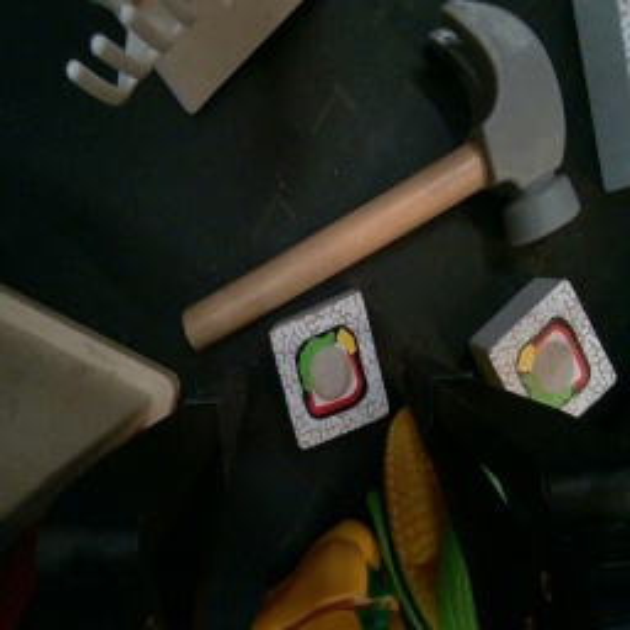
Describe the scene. Several toy-like objects lie on a dark surface, seen from above between two black gripper fingers. A hammer with a wooden handle lies above two blocks printed like sushi rolls, and a toy ear of corn and other yellow and green items are near the bottom. Parts of pale and grey objects show at the edges.
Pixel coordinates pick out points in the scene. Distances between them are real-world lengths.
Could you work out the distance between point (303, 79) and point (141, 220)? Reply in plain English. The 3D distance between point (303, 79) and point (141, 220) comes to 87 mm.
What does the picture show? It shows a gripper's view of a toy hammer, two sushi-like blocks, toy corn and other items on a dark surface.
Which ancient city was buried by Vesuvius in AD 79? Pompeii
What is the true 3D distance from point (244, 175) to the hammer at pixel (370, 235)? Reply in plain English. The Euclidean distance from point (244, 175) to the hammer at pixel (370, 235) measures 60 mm.
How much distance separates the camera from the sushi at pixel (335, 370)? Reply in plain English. The sushi at pixel (335, 370) has a depth from the camera of 161 mm.
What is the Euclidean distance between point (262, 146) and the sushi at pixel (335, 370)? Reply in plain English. Straight-line distance, point (262, 146) to the sushi at pixel (335, 370): 81 mm.
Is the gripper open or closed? The gripper is open.
